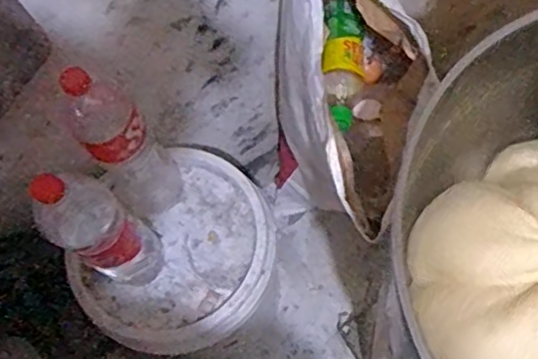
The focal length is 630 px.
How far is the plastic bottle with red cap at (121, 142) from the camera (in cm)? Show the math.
Endpoints: (63, 68), (169, 209)
True size ≈ 23.8 cm
Size in pixels = sqrt((169 - 63)^2 + (209 - 68)^2) = 176 px
Depth = focal length * true size / size in pixels = 630 * 23.8 / 176 = 85.2 cm
